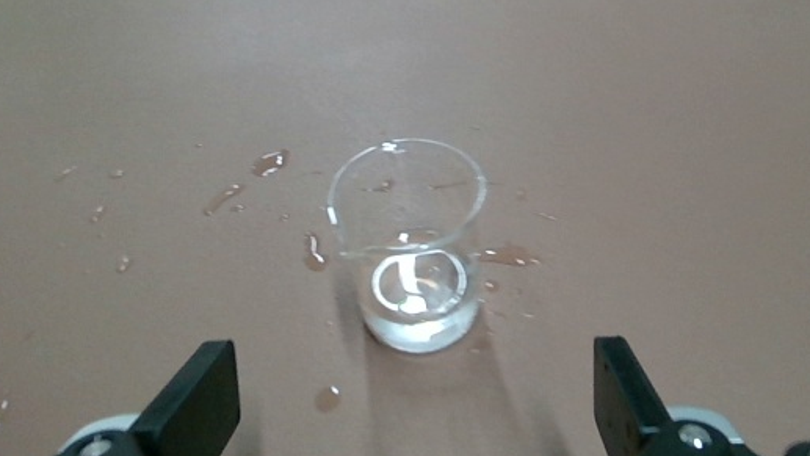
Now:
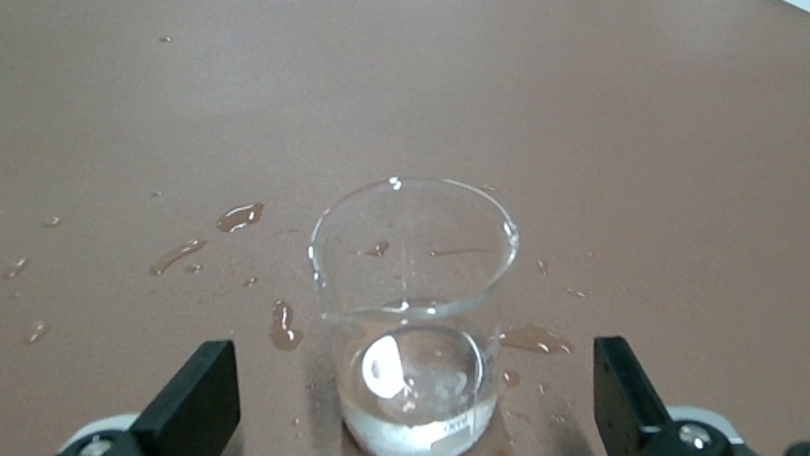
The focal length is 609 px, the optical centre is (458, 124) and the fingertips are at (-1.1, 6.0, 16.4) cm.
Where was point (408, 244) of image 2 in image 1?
[410, 182]
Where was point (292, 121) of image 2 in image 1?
[306, 71]
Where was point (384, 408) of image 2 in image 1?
[392, 313]
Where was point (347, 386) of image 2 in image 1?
[364, 298]
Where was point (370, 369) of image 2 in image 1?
[380, 287]
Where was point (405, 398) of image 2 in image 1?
[407, 306]
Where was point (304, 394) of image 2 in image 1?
[334, 303]
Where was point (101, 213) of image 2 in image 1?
[155, 164]
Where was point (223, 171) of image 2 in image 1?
[251, 121]
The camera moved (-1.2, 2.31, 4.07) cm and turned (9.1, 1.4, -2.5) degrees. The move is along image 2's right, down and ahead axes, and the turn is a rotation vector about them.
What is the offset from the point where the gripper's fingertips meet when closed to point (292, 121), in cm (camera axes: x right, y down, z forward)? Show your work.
In image 1: (306, 71)
Lens distortion: small
Without the rotation = (306, 71) rotated by (-9.1, -1.4, 2.5) degrees = (291, 161)
Shift in y = 161 - 121 = 40 px
Pixels from centre = 161 - 124 = 37 px
Depth = (focal length * move down - pixels from centre * move ahead) / shift = (609 * 2.31 - 37 * 4.07) / 40 = (1406.79 - 150.59) / 40 = 1256.2 / 40 = 31.4 cm
Right of the camera = (x - centre x) * depth / focal length = (292 - 458) * 31.4 / 609 = -8.6 cm
Down from the camera = (y - centre y) * depth / focal length = (121 - 124) * 31.4 / 609 = -0.2 cm
Offset = (right, down, depth) - fingertips = (-8.6, -0.2, 31.4) - (-1.1, 6.0, 16.4) = (-7.5, -6.2, 15.0) cm
Would closing now pinch that exact spot? no
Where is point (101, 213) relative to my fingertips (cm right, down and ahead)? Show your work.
In image 1: (155, 164)
Lens distortion: small
Without the rotation = (155, 164) rotated by (-9.1, -1.4, 2.5) degrees = (126, 250)
Shift in y = 250 - 213 = 37 px
Pixels from centre = 250 - 124 = 126 px
Depth = (focal length * move down - pixels from centre * move ahead) / shift = (609 * 2.31 - 126 * 4.07) / 37 = (1406.79 - 512.82) / 37 = 893.97 / 37 = 24.2 cm
Right of the camera ≈ -14.4 cm
Down from the camera ≈ 3.6 cm
Offset = (right, down, depth) - fingertips = (-14.4, 3.6, 24.2) - (-1.1, 6.0, 16.4) = (-13.3, -2.4, 7.8) cm
Would closing now pinch that exact spot? no
